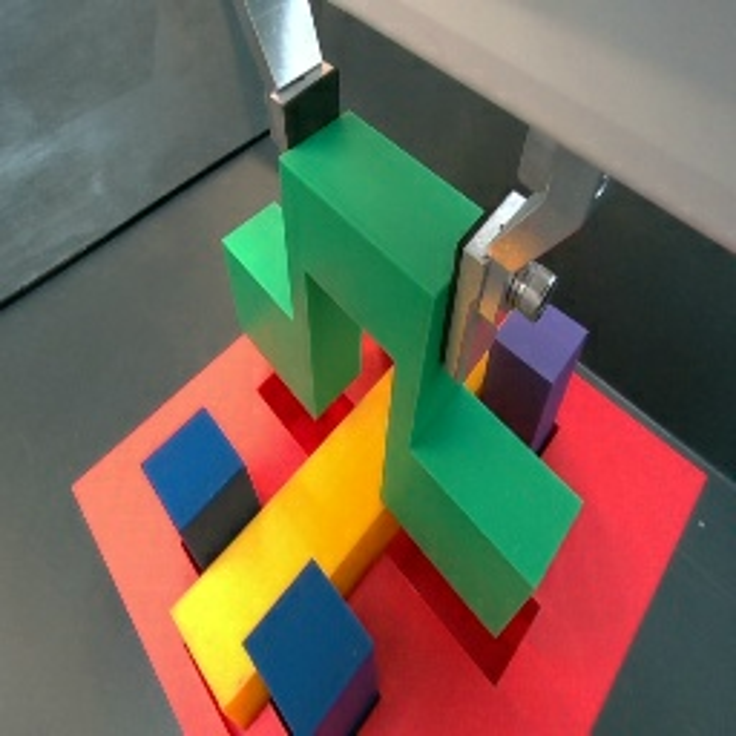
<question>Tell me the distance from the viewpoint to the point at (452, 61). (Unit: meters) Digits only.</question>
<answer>0.080</answer>
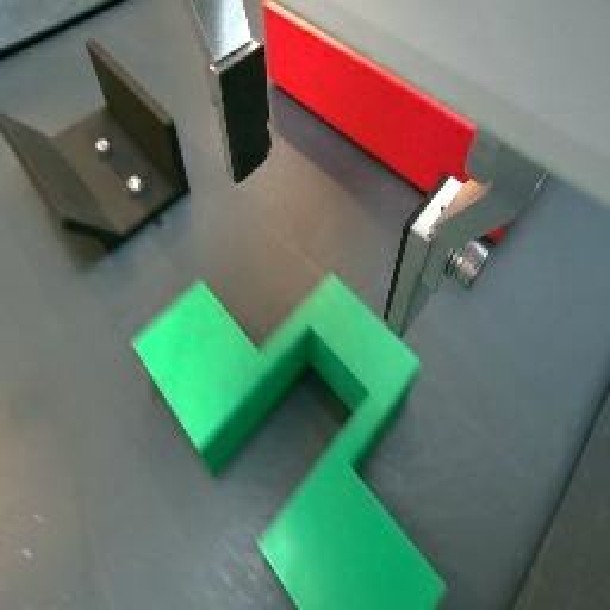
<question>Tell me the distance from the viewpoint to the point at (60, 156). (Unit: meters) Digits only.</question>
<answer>0.292</answer>
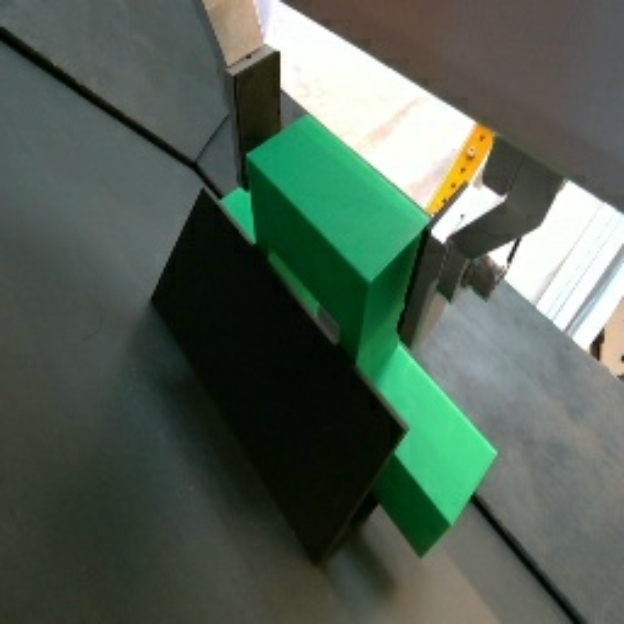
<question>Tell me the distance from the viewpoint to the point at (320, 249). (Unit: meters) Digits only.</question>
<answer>0.124</answer>
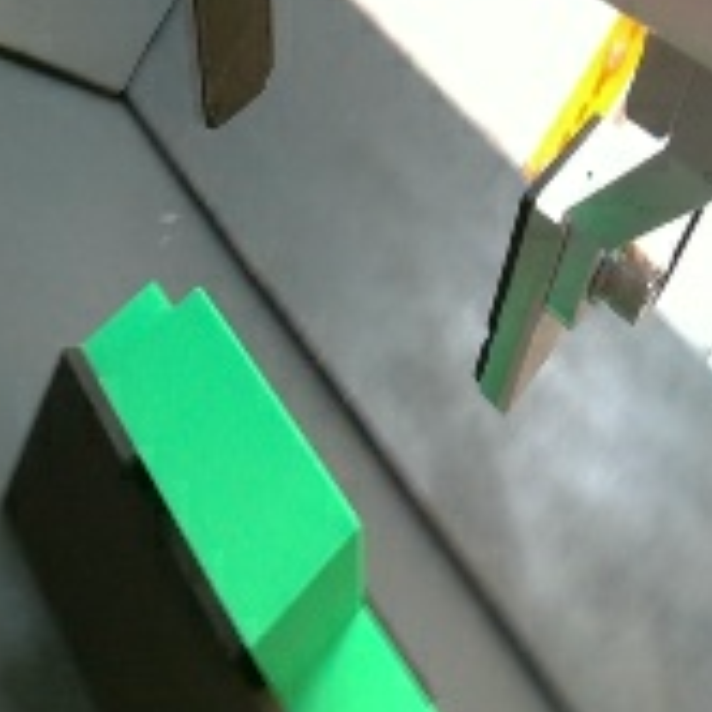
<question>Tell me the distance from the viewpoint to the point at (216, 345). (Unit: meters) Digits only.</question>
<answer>0.157</answer>
